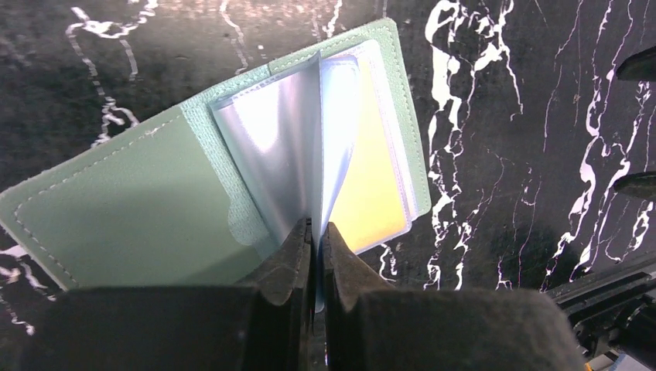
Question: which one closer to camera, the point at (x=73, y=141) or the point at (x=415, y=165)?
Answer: The point at (x=73, y=141).

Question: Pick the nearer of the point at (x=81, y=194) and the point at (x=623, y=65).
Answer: The point at (x=81, y=194).

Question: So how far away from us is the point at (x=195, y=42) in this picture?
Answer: Roughly 12.4 centimeters.

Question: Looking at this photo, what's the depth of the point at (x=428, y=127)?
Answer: Roughly 17.8 centimeters.

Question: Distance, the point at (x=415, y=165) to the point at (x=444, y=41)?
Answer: Roughly 6.3 centimeters.

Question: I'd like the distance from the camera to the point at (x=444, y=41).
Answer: Roughly 16.4 centimeters.

